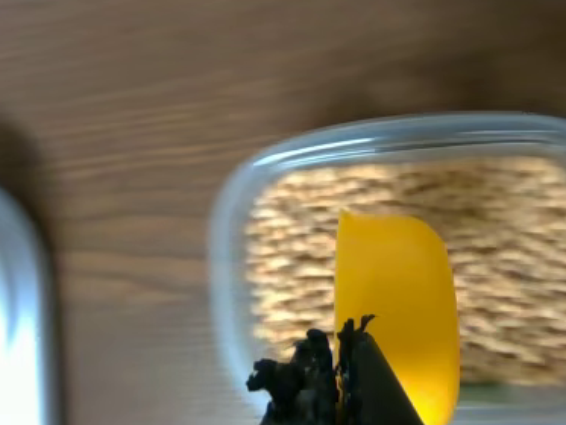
### I wonder if the spot at pixel (536, 125) is further away from the camera than the spot at pixel (79, 38). (yes/no)
No.

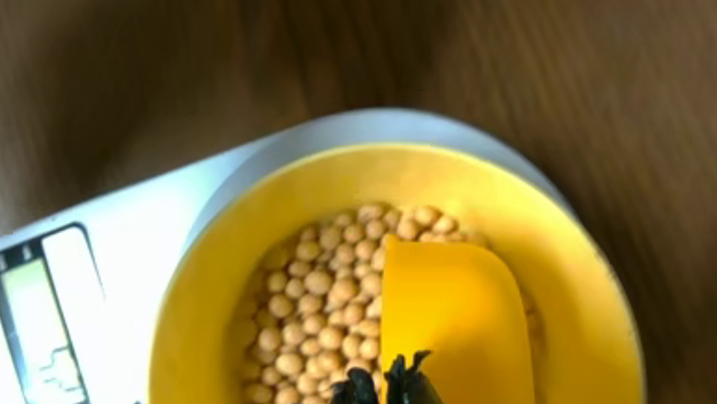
### I wonder if the spot at pixel (67, 397) is further away from the camera than the spot at pixel (660, 32). (yes/no)
No.

